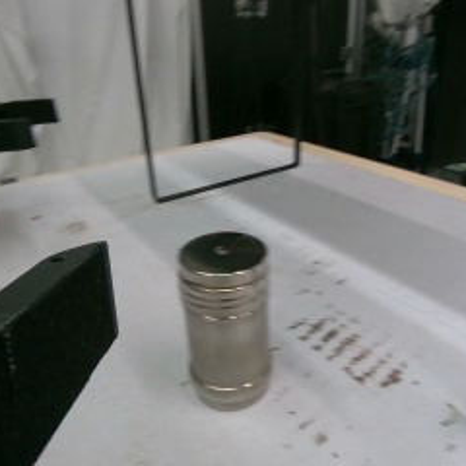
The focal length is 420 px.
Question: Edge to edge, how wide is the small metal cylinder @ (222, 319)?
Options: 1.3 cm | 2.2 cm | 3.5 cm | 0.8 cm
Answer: 3.5 cm

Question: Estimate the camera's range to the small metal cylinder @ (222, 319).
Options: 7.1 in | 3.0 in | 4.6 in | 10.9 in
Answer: 7.1 in

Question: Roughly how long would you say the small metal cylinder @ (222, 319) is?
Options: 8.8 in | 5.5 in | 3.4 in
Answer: 3.4 in

